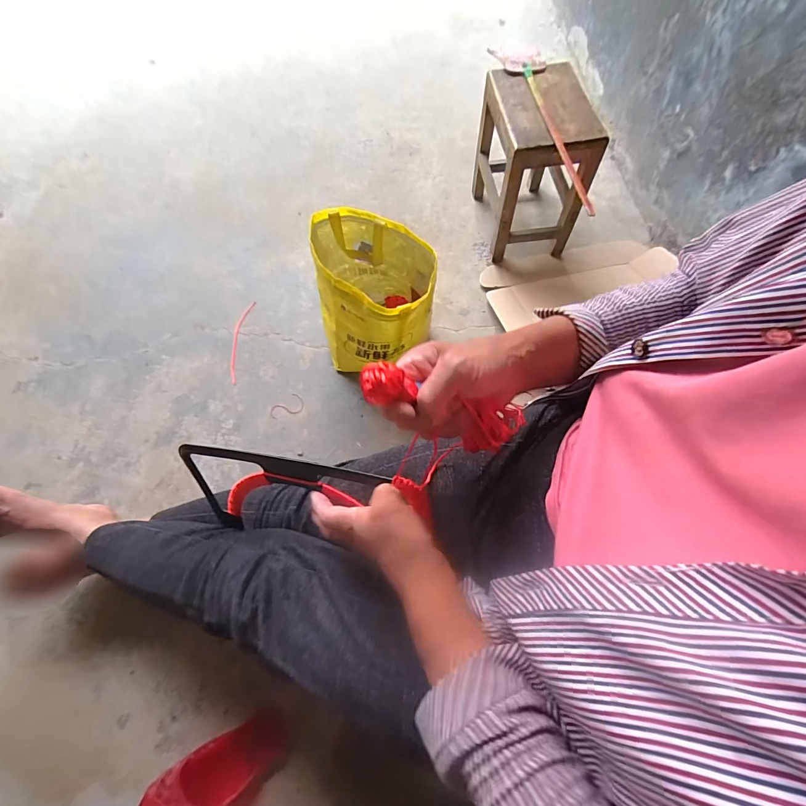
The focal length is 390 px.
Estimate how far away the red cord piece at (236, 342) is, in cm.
94.0
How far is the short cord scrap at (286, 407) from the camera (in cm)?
86.3
